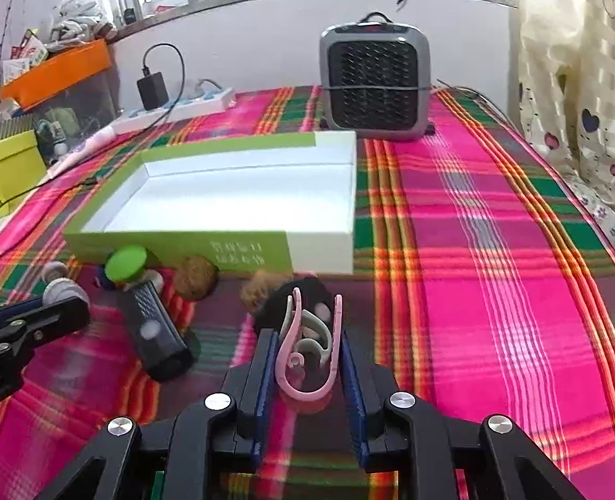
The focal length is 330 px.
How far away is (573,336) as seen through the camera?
14.4cm

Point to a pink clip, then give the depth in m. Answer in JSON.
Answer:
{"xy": [307, 352], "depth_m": 0.115}

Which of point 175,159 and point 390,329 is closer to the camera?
point 390,329

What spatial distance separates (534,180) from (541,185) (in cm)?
1.0

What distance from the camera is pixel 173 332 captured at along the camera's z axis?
15.9 cm

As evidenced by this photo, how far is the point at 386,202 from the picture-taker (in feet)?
0.836

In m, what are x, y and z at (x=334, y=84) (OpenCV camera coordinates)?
(0.029, -0.175, 0.312)

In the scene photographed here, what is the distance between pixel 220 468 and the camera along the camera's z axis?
0.064m

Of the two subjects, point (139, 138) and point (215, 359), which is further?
point (139, 138)

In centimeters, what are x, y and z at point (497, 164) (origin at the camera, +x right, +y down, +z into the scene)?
(20.2, -9.2, 29.5)

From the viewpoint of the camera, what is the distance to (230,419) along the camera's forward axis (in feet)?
0.242

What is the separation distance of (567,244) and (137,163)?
42.6 centimetres

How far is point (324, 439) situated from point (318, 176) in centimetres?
22.5

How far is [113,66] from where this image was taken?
1.954 feet

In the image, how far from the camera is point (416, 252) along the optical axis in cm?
21.1

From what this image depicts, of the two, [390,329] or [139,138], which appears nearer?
[390,329]

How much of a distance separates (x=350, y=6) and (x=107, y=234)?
0.598m

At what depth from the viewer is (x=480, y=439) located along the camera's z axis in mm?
62
